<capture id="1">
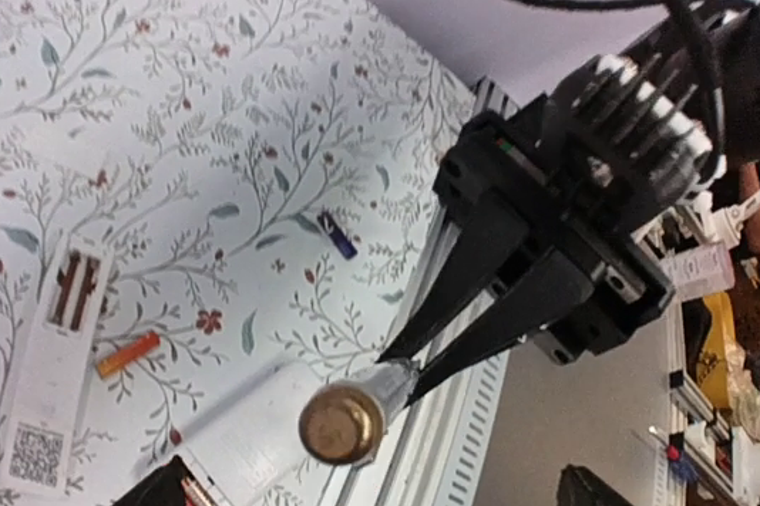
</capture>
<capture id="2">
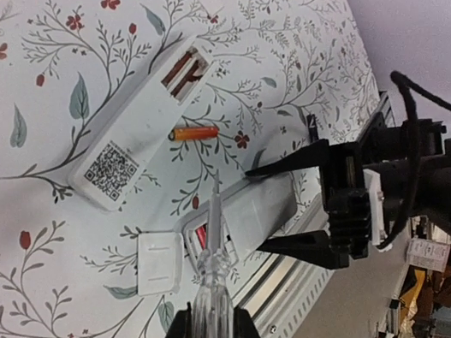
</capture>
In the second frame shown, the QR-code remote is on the left.
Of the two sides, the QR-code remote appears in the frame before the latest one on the left.
